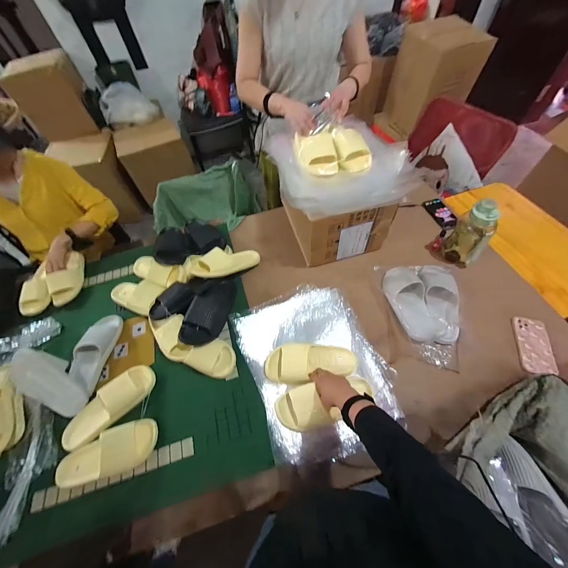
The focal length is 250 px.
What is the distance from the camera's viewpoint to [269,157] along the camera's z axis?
864 mm

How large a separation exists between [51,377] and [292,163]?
925 millimetres

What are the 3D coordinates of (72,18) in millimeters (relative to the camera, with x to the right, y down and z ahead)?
(-1233, -1549, 1473)

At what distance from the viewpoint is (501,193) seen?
0.973 m

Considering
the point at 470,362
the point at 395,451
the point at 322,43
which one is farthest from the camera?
the point at 322,43

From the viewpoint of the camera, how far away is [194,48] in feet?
5.531

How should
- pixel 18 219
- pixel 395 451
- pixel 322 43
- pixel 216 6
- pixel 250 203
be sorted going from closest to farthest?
pixel 395 451, pixel 322 43, pixel 18 219, pixel 250 203, pixel 216 6

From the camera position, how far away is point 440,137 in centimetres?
111.9

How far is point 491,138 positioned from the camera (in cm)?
100.4

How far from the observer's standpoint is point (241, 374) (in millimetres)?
720

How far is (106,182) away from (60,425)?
150.5 cm

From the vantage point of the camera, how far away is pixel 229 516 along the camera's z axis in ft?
1.910

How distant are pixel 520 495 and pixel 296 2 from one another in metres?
1.390

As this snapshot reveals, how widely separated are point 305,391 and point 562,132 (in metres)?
1.959

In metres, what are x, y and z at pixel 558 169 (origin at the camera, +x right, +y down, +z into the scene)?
(1.505, -0.628, 1.384)

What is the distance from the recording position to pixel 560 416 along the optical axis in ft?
1.813

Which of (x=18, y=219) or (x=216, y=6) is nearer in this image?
(x=18, y=219)

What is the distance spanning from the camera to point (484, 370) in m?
0.679

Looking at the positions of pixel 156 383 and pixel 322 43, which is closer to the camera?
pixel 156 383

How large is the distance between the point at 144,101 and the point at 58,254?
1.380 meters

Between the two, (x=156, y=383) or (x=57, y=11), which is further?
(x=57, y=11)

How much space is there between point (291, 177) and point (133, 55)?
1.849 metres

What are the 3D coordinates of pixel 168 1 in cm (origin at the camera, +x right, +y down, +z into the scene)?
(-71.5, -174.6, 156.3)
